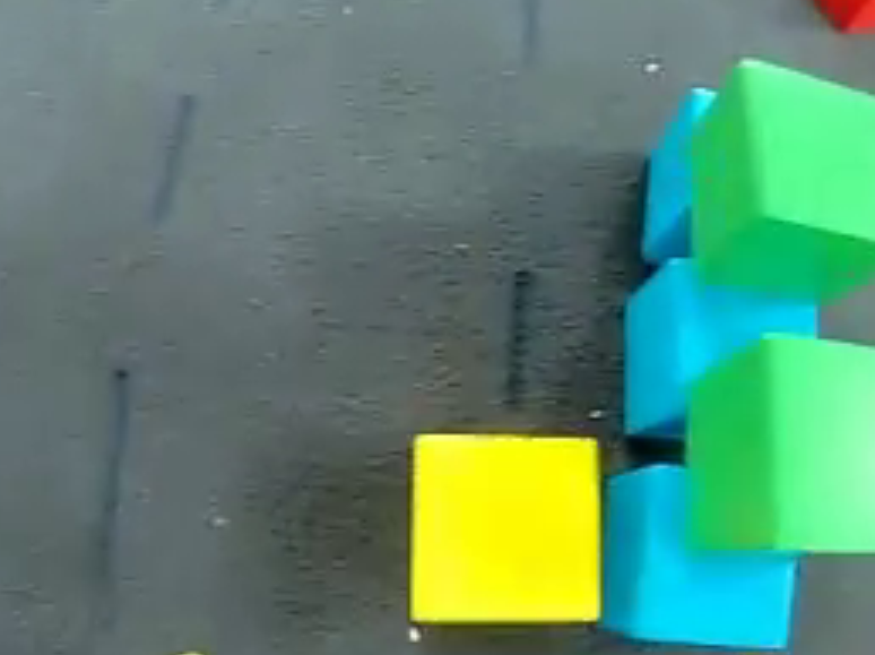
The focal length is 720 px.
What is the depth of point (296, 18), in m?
0.16
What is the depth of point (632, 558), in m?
0.12
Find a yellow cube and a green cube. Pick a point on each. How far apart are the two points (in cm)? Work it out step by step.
Yellow cube: pixel (507, 510), depth ≈ 11.3 cm
Green cube: pixel (808, 425), depth ≈ 8.9 cm
Gap across the image ≈ 4.2 cm
Depth gap = 11.3 − 8.9 = 2.4 cm
Total distance = √(gap across the image² + depth gap²) = √(4.2² + 2.4²) = 4.8 cm
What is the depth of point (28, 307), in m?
0.14
